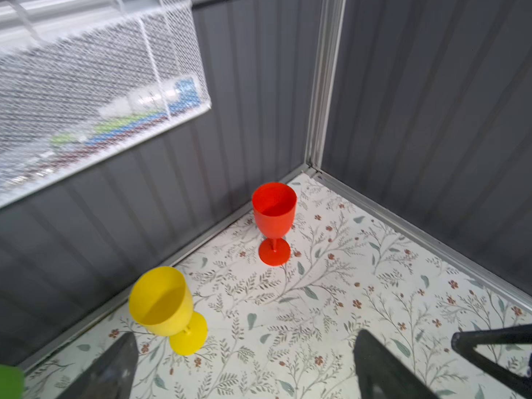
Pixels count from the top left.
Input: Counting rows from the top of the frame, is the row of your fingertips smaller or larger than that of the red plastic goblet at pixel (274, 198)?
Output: larger
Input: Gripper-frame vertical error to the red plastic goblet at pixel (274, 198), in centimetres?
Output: down: 12.2
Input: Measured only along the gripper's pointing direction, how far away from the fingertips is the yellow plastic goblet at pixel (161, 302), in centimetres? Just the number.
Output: 22.8
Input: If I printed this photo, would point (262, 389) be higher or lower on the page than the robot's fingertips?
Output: lower
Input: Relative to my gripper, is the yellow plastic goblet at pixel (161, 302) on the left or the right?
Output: left
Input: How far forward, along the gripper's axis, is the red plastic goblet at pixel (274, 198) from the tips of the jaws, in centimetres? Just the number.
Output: 38.7
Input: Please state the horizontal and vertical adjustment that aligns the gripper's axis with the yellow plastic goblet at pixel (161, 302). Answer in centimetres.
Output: left: 13.2; down: 22.1
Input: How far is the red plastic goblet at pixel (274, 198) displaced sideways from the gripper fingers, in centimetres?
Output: right: 6.6
